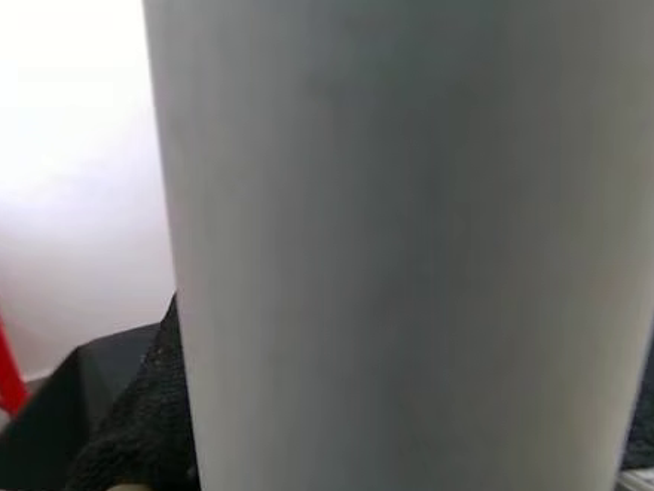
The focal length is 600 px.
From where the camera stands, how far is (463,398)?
49mm

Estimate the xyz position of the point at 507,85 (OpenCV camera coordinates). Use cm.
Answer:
(1.2, -1.1, 4.1)

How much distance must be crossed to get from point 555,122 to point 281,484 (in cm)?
3.8

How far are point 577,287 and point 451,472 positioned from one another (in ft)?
0.063

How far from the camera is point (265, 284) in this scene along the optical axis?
0.049m

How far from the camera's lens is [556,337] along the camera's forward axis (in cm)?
4.9

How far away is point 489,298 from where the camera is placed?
46mm

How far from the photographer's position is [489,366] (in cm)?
4.9

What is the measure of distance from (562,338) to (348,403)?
0.060 feet

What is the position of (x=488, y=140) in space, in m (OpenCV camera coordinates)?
(0.011, -0.007, 0.043)

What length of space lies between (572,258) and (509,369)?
0.010 m

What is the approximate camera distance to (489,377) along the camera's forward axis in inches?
1.93

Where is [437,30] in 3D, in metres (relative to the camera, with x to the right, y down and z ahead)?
(0.007, -0.014, 0.040)

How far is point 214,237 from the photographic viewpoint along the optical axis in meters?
0.051

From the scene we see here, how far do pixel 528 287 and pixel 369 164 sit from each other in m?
0.016

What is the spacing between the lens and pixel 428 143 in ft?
0.140

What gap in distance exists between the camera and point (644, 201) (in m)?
0.047

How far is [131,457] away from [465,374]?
3.5 centimetres
